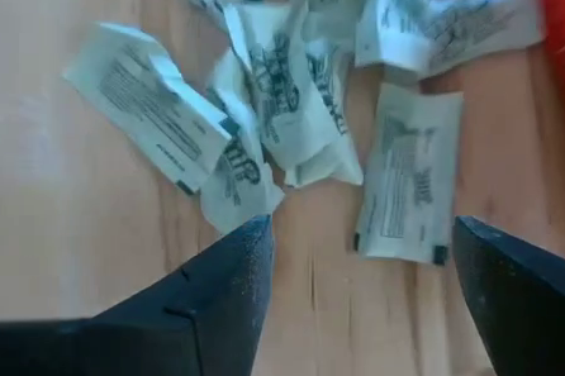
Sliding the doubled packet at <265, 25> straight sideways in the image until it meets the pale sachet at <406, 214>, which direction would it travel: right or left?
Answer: Right.
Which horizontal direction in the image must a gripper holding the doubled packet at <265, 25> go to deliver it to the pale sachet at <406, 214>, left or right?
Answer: Right.
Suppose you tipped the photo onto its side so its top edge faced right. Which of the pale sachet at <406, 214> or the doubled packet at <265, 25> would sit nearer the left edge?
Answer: The pale sachet.
